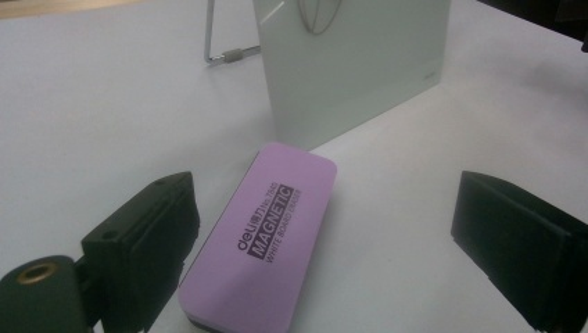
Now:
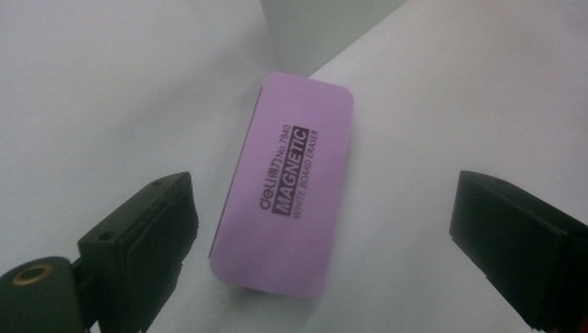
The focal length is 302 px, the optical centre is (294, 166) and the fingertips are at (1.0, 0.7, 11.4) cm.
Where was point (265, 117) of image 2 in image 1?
[257, 174]
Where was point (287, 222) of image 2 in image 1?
[260, 264]
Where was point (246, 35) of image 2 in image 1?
[255, 117]
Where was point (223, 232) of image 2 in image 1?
[198, 265]
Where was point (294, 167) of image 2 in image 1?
[275, 218]
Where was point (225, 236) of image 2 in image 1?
[198, 269]
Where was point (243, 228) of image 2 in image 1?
[218, 264]
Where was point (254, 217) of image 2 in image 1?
[230, 255]
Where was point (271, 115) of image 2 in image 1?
[262, 174]
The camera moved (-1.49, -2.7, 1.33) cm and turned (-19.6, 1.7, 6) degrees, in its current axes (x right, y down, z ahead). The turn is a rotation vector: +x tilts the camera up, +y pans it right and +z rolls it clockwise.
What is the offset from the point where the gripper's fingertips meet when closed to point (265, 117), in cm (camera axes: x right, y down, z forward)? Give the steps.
In image 1: (257, 174)
Lens distortion: small
Corrected for the turn = (257, 174) rotated by (19.6, -1.7, -6) degrees = (241, 72)
Shift in y = 72 - 117 = -45 px
Pixels from centre = 72 - 166 = -94 px
Depth = (focal length × move down - pixels from centre × move ahead) / shift = (302 × (-2.7) - (-94) × 1.33) / (-45) = (-815.4 - (-125.02)) / (-45) = -690.38 / (-45) = 15.3 cm
Right of the camera = (x - centre x) × depth / focal length = (265 - 294) × 15.3 / 302 = -1.5 cm
Down from the camera = (y - centre y) × depth / focal length = (117 - 166) × 15.3 / 302 = -2.5 cm
Offset = (right, down, depth) - fingertips = (-1.5, -2.5, 15.3) - (1.0, 0.7, 11.4) = (-2.5, -3.2, 3.9) cm
Between the fingers? no
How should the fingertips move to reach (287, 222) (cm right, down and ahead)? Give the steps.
In image 1: (260, 264)
Lens distortion: small
Corrected for the turn = (260, 264) rotated by (19.6, -1.7, -6) degrees = (257, 161)
Shift in y = 161 - 222 = -61 px
Pixels from centre = 161 - 166 = -5 px
Depth = (focal length × move down - pixels from centre × move ahead) / shift = (302 × (-2.7) - (-5) × 1.33) / (-61) = (-815.4 - (-6.65)) / (-61) = -808.75 / (-61) = 13.3 cm
Right of the camera = (x - centre x) × depth / focal length = (287 - 294) × 13.3 / 302 = -0.3 cm
Down from the camera = (y - centre y) × depth / focal length = (222 - 166) × 13.3 / 302 = 2.5 cm
Offset = (right, down, depth) - fingertips = (-0.3, 2.5, 13.3) - (1.0, 0.7, 11.4) = (-1.3, 1.8, 1.9) cm
Between the fingers? no
